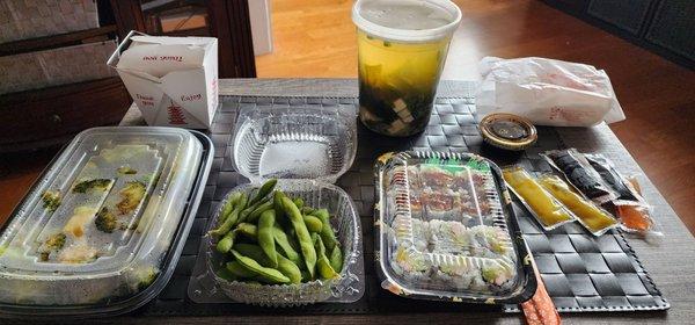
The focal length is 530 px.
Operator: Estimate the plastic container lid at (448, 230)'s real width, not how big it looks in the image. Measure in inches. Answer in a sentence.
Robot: The real-world width of the plastic container lid at (448, 230) is close to 5.3 inches.
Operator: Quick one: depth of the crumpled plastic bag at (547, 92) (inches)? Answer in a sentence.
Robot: The range from the camera to the crumpled plastic bag at (547, 92) is 23.3 inches.
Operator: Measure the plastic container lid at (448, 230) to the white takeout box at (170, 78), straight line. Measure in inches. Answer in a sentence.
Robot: From the plastic container lid at (448, 230) to the white takeout box at (170, 78) it is 12.5 inches.
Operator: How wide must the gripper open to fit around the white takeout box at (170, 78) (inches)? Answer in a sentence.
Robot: The white takeout box at (170, 78) is roughly 4.0 inches across.
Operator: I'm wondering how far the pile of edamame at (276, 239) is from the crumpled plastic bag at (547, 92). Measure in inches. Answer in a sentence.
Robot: Taking depth into account, the crumpled plastic bag at (547, 92) and the pile of edamame at (276, 239) are 13.8 inches apart.
